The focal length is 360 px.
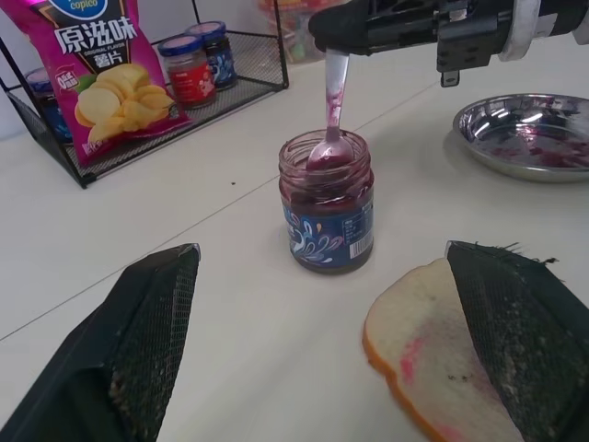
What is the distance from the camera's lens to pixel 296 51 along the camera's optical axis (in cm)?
60.0

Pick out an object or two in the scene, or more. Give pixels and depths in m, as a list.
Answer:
- blue patterned label [322,236]: 0.223 m
- slim silver metal spoon [331,106]: 0.220 m

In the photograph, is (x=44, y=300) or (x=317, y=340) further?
(x=44, y=300)

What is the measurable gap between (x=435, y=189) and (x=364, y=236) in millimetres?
109

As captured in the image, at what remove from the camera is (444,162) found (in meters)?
0.334

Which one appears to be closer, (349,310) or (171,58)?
(349,310)

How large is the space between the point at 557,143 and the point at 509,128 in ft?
0.141

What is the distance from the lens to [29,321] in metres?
0.254

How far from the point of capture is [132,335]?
0.062 m

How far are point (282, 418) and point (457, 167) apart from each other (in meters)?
0.256

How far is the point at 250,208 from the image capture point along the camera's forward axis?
1.053ft

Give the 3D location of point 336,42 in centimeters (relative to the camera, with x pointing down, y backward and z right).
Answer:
(-11.2, -22.5, 2.6)

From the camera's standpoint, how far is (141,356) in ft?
0.214

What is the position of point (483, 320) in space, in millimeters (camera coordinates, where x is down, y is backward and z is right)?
(23, -84, 44)

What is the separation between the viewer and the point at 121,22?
0.373 metres

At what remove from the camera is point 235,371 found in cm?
20.5

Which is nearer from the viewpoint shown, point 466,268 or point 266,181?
point 466,268

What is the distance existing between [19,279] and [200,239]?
0.146 m
